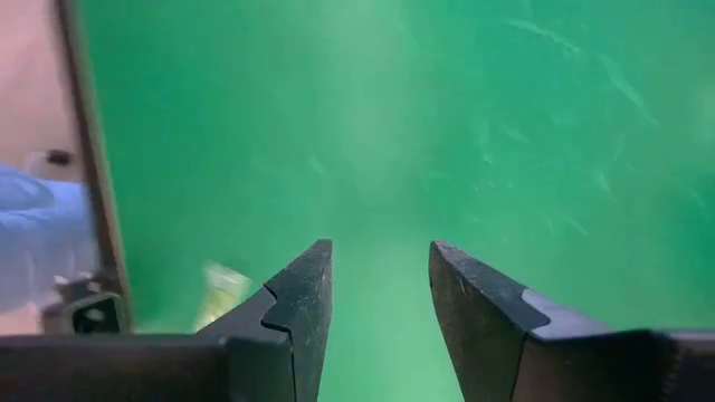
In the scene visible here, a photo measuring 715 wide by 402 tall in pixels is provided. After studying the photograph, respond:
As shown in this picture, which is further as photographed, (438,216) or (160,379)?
(438,216)

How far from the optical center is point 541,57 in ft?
0.806

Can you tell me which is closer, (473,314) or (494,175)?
(473,314)

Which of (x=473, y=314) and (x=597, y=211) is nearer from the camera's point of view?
(x=473, y=314)

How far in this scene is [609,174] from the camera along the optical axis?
242 millimetres

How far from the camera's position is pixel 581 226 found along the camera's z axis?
247mm

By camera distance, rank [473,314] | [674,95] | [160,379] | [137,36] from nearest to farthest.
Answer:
[160,379] < [473,314] < [674,95] < [137,36]

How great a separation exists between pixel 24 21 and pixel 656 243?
52.3cm

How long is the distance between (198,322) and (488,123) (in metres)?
0.272

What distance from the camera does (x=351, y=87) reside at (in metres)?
0.268

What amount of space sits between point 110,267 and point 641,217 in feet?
1.337

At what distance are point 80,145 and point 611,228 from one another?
0.417 metres

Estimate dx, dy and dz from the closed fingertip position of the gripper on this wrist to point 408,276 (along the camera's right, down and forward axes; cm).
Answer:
(2.7, 3.8, 15.8)

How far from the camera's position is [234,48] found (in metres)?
0.281

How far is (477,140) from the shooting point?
255 millimetres

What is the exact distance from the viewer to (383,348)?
0.895 feet

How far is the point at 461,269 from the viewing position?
8.4cm

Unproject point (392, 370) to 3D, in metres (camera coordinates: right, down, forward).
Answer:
(0.027, 0.128, 0.273)

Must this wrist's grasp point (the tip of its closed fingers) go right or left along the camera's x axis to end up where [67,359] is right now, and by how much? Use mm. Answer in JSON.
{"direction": "left", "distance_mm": 38}

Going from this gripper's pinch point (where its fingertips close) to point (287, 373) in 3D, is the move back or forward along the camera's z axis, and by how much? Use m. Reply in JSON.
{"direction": "back", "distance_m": 0.052}

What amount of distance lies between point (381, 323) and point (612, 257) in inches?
6.53

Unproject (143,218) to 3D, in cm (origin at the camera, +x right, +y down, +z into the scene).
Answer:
(-17.7, 1.6, 30.0)

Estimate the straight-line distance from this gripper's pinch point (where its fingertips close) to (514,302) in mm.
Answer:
45

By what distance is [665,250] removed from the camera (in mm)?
239

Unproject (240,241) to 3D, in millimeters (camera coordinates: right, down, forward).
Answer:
(-92, 34, 287)

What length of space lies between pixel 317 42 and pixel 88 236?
25.4cm

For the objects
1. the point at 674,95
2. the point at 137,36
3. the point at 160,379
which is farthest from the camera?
the point at 137,36
